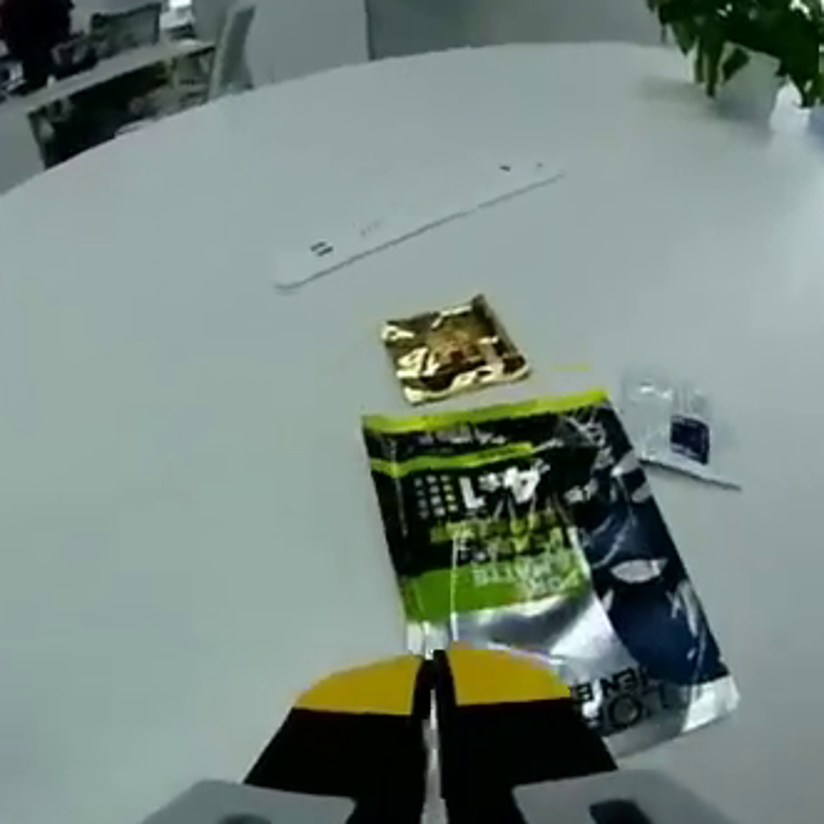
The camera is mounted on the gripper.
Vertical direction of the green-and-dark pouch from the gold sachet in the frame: down
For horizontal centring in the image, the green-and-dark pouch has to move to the left.
